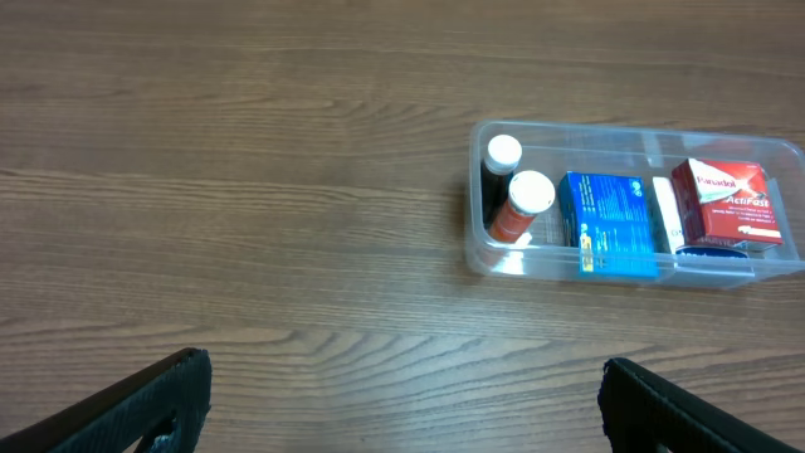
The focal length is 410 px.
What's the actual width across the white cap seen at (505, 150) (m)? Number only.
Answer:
0.03
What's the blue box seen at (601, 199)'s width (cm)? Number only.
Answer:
8
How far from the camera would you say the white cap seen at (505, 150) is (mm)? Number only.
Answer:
348
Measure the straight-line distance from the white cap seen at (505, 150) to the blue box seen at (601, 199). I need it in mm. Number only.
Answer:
147
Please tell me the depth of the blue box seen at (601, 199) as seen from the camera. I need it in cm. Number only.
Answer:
43
